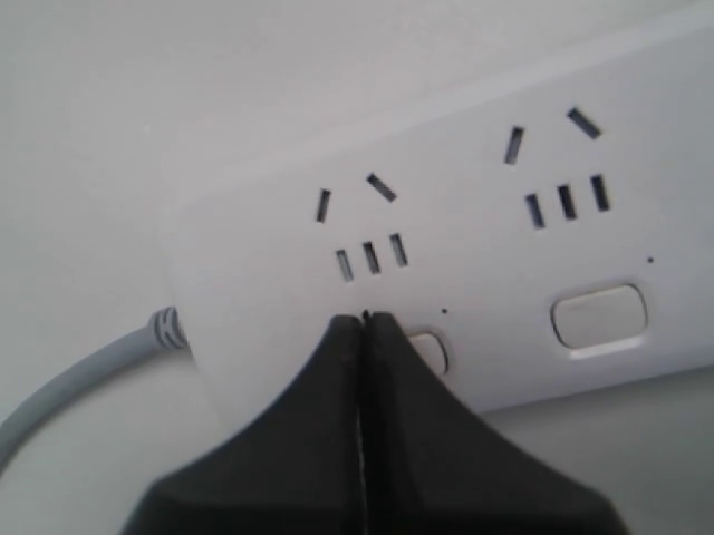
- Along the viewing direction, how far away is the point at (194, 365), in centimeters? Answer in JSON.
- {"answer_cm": 16.7}
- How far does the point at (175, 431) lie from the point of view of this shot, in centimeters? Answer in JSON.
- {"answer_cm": 17.2}
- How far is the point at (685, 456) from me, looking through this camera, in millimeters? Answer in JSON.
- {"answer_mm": 150}
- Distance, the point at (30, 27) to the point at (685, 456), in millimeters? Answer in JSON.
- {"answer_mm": 214}
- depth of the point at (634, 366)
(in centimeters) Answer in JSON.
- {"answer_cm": 12.2}
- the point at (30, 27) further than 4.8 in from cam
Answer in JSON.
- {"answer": true}
